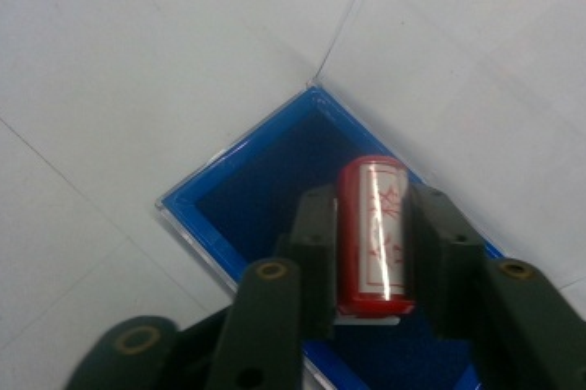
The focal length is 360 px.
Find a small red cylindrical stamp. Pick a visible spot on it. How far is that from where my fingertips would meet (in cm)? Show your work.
Where the fingertips would meet: pixel (367, 215), depth ~ 11.2 cm
Small red cylindrical stamp: pixel (371, 181), depth ~ 10.0 cm
Ahead = object depth - fingertip depth = 10.0 - 11.2 = -1.2 cm
Right of the fingertips ~ 0.0 cm
Down from the fingertips ~ -1.0 cm
Distance = sqrt(ahead**2 + right**2 + down**2) = sqrt((-1.2)**2 + 0.0**2 + (-1.0)**2) = 1.6 cm
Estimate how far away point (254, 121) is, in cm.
16.6
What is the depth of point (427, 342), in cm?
13.2
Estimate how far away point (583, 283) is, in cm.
16.8
